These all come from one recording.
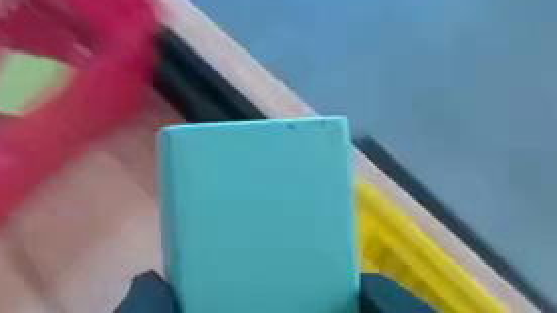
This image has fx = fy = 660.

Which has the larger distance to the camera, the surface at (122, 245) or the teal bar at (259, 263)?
surface at (122, 245)
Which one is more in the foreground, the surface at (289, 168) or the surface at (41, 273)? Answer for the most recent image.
surface at (289, 168)
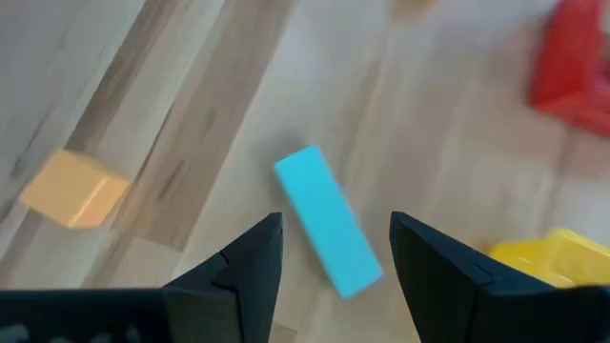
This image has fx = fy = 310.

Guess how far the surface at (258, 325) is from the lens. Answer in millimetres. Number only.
75
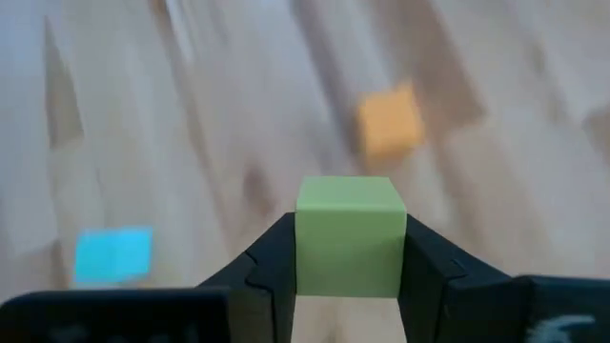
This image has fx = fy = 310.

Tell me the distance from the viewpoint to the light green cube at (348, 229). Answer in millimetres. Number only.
85
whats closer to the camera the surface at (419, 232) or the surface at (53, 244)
surface at (419, 232)
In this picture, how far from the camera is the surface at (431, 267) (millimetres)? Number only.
67
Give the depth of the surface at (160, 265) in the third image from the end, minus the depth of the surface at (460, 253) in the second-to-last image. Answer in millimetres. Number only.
180
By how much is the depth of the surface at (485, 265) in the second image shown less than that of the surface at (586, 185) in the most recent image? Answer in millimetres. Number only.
104
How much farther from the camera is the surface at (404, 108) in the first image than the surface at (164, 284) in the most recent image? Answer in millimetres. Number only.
1106
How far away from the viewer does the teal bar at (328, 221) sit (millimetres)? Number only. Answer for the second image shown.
183
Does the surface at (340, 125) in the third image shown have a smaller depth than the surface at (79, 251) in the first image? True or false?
True.
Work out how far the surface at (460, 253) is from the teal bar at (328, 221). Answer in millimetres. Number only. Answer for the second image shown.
114
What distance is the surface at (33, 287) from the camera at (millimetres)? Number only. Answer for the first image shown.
245
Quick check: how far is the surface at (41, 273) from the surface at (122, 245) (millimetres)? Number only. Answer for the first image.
34
